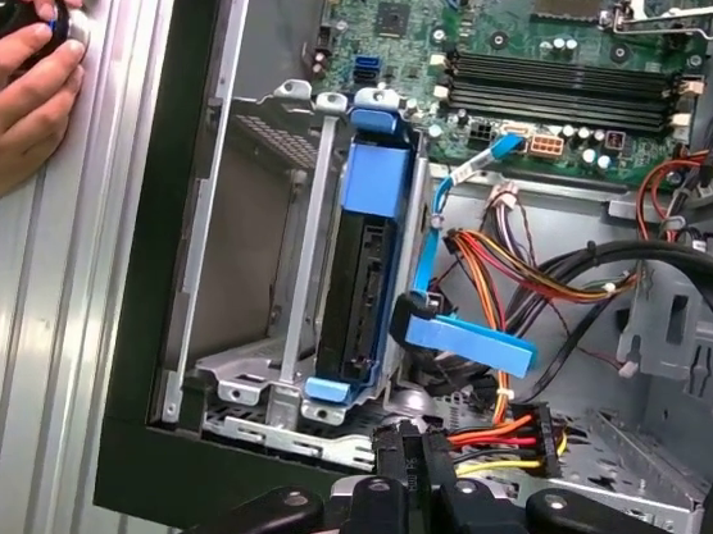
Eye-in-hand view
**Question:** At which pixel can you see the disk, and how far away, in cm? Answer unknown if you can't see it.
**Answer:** [360, 274], 20 centimetres

